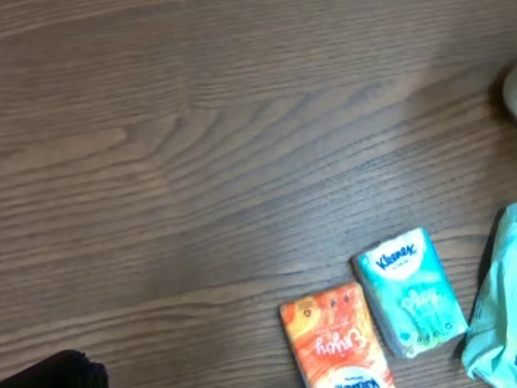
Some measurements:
Pushing it away from the image centre, which direction does the teal tissue pack located at (x=400, y=269) go: left or right?
right

Which side of the teal tissue pack located at (x=400, y=269) would you tap to send it toward the middle of the picture, left or right?
right

